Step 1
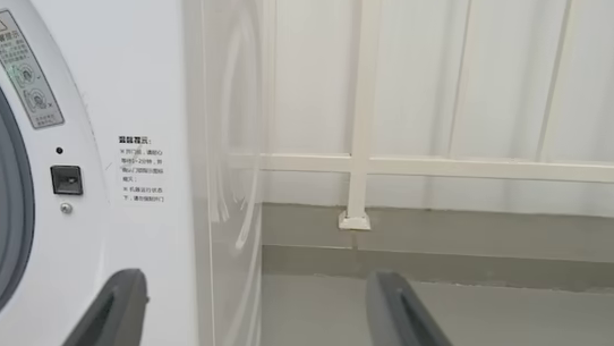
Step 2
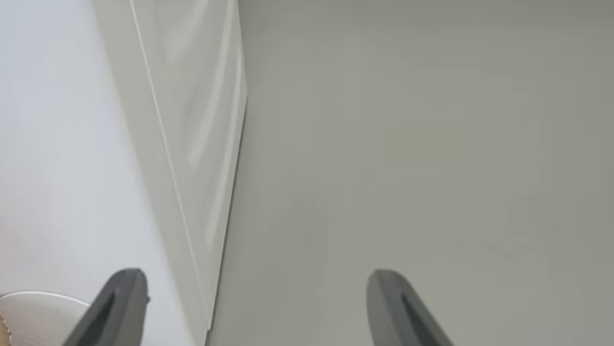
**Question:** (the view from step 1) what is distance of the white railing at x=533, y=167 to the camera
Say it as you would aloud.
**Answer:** One hundred thirty-four centimetres

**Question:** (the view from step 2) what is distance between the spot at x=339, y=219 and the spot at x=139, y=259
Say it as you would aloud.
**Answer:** Thirty-one centimetres

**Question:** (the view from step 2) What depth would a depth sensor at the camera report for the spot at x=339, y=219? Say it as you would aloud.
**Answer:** Sixty-four centimetres

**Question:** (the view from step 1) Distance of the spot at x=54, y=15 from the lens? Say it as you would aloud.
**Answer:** Thirty-five centimetres

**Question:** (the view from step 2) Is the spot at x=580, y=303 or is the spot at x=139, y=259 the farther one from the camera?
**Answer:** The spot at x=580, y=303

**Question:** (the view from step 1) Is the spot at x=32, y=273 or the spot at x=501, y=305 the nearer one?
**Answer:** The spot at x=32, y=273

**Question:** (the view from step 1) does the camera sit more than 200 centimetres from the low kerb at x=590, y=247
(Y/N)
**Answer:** N

